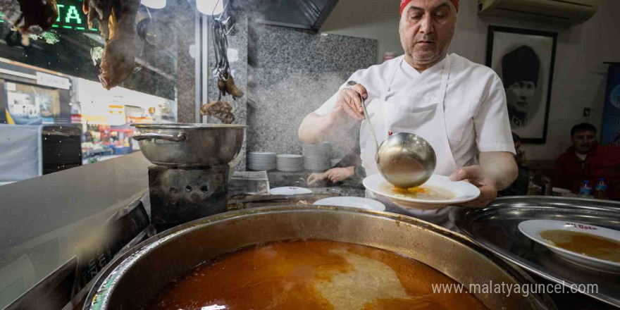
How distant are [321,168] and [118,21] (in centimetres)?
205

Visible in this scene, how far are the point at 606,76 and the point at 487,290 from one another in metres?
5.73

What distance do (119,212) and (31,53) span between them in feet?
1.58

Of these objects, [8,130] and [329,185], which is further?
[329,185]

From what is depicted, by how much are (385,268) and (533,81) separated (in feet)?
14.9

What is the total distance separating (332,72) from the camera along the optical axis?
3078 millimetres

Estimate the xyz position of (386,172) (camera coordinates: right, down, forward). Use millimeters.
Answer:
(306, 69, 1134)

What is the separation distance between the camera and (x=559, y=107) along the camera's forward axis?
13.9ft

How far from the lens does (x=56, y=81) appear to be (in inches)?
32.1

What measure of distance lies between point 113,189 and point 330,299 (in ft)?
3.23

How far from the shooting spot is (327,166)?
9.02 feet

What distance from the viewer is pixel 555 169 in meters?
4.05

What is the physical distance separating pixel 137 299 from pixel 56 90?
666 mm

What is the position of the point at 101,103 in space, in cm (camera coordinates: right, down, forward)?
(-79, -20, 108)

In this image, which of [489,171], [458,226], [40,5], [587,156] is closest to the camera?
[40,5]

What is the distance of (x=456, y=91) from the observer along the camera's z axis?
66.2 inches

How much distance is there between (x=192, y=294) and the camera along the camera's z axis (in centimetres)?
65

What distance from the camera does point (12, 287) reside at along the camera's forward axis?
60cm

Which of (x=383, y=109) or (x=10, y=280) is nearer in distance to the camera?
(x=10, y=280)

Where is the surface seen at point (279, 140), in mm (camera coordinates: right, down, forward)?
(-331, -156, 3059)

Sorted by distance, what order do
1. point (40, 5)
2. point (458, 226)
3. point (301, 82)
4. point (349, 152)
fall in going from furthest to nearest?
1. point (301, 82)
2. point (349, 152)
3. point (458, 226)
4. point (40, 5)

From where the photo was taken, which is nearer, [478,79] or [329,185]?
[478,79]

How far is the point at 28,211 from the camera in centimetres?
71
